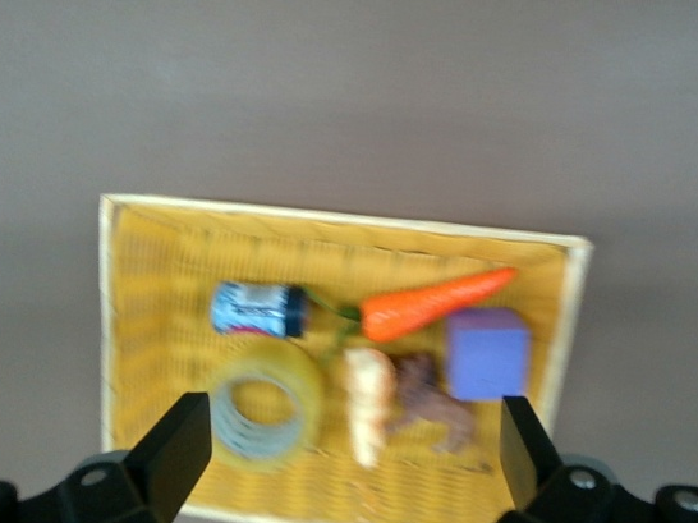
Please indicate whether the robot's gripper is to the left or right of the purple block at (487, 339) in the image.
=> Left.
In terms of horizontal position, does the gripper sit left of the tape at (260, 448)? Yes or no?
=> No.
Is the yellow basket at (166, 247) out of reach for the gripper fingertips if they can only go 800mm in a straight line? Yes or no?
=> No.
Need to move the gripper away from the carrot at (391, 315) — which way sideways should it go?
=> Left.
Down or up in the picture: which way must the purple block at (487, 339) go to end up at the tape at (260, 448)?
=> Down.
